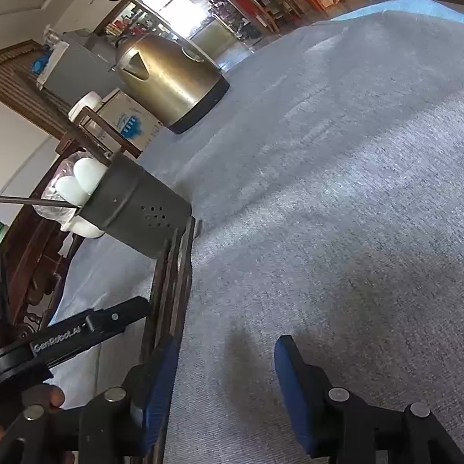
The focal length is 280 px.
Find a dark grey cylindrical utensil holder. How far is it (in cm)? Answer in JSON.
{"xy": [138, 210], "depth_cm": 24.4}
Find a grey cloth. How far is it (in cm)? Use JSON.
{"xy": [382, 180], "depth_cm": 13.8}
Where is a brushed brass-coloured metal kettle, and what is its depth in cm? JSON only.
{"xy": [173, 82], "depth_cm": 40.7}
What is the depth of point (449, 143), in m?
0.111
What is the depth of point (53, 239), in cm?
65.1
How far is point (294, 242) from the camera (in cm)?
16.8
